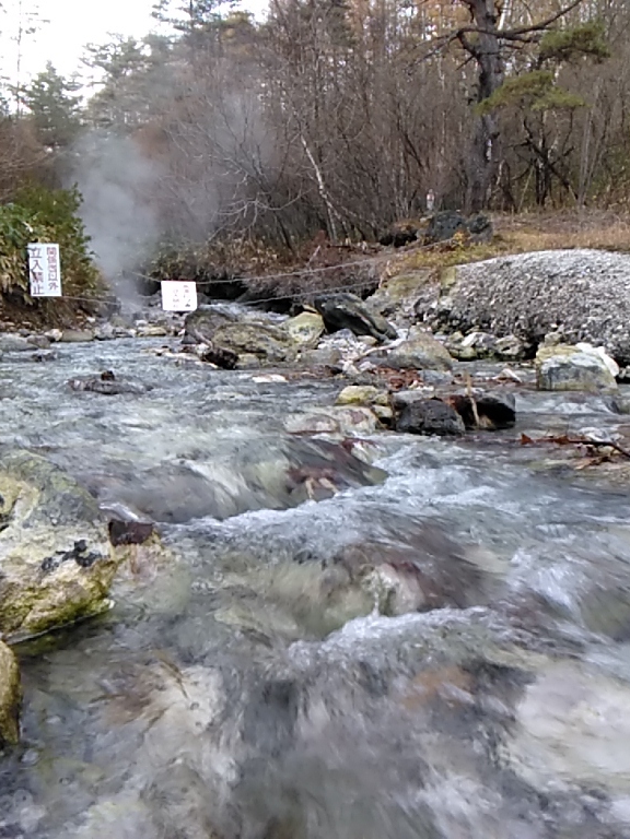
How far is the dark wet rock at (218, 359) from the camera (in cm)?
608.2
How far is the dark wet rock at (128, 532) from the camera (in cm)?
162.2
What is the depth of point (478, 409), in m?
3.432
